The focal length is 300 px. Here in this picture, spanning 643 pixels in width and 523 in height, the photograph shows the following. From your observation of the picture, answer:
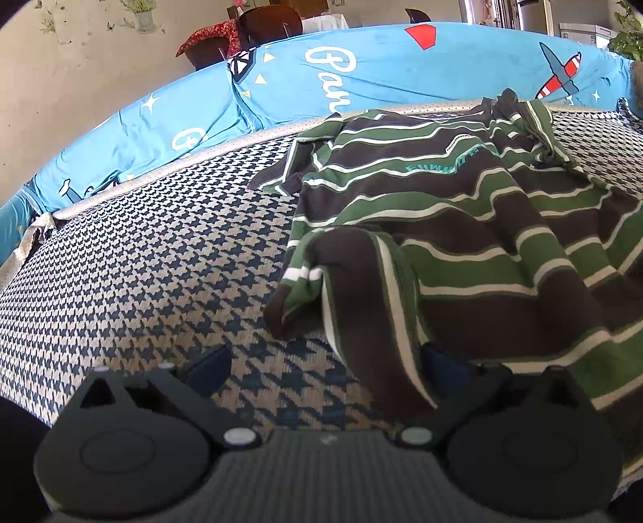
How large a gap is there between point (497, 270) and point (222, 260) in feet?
0.722

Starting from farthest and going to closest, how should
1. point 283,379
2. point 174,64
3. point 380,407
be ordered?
point 174,64, point 283,379, point 380,407

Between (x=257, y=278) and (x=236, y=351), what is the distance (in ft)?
0.216

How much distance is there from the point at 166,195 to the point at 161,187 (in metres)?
0.054

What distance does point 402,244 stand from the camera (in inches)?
7.67

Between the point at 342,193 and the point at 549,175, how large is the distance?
0.217 metres

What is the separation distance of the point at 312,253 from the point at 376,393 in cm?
7.6

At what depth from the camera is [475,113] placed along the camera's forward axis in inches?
14.37

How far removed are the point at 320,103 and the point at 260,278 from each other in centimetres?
37.0

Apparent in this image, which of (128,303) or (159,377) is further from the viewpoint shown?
(128,303)

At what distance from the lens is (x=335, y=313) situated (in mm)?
146

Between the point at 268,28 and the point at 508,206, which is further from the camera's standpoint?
the point at 268,28

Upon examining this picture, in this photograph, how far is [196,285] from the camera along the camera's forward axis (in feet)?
0.778

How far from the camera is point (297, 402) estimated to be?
0.146m

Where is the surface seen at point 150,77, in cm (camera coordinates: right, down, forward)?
(-102.0, -115.1, 120.4)

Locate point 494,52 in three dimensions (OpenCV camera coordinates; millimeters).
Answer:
(305, -413, 366)

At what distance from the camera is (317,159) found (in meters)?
0.337

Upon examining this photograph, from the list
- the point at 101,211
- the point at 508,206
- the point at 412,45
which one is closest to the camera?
the point at 508,206

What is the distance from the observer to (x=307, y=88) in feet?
1.417

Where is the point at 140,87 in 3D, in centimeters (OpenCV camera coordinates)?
(-104.5, -105.9, 116.4)

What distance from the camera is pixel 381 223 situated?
0.218m

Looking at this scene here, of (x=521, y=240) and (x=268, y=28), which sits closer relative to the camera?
(x=521, y=240)

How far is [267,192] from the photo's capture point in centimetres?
31.4
